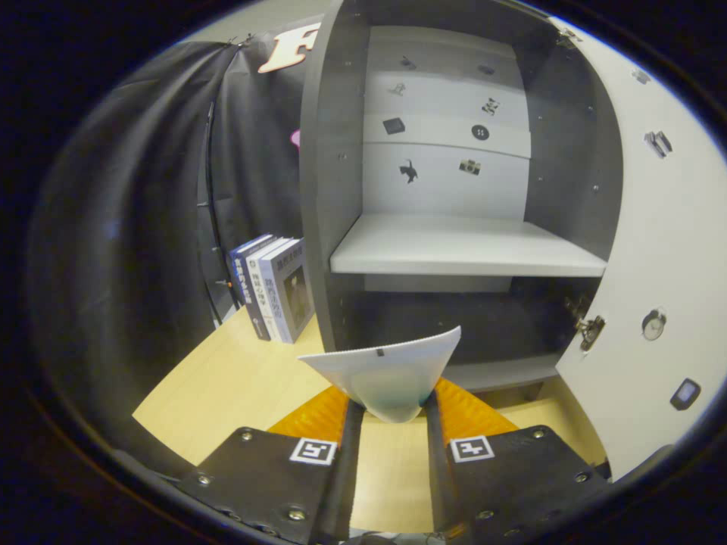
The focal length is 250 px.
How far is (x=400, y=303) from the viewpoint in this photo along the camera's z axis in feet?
1.672

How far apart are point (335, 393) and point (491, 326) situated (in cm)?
38.2

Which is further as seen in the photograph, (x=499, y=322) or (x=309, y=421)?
(x=499, y=322)

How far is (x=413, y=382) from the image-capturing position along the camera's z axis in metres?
0.093

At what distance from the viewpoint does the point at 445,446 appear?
0.210 ft

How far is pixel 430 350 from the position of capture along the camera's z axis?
0.279ft

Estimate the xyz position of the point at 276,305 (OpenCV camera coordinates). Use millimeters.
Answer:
(-199, 83, 534)

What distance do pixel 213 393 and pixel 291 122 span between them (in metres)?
0.805

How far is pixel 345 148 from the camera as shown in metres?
0.291

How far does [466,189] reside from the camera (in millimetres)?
440

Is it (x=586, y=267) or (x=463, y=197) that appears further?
(x=463, y=197)

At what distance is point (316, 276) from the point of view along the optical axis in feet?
0.777

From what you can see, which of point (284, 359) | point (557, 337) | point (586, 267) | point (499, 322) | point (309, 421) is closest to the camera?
point (309, 421)

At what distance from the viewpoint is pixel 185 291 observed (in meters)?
0.682

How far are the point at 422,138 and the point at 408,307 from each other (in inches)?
15.44

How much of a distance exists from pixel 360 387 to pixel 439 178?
18.06 inches

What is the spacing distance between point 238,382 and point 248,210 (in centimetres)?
54.4

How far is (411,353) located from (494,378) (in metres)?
0.294

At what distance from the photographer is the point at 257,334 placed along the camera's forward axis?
1.927 ft

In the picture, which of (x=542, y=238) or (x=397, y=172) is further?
(x=397, y=172)

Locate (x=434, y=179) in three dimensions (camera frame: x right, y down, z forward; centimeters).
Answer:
(13.2, -20.9, 43.9)

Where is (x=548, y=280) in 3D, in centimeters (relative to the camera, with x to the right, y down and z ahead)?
(33.1, 1.3, 35.8)

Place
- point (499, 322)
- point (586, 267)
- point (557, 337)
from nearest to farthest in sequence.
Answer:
point (586, 267), point (557, 337), point (499, 322)
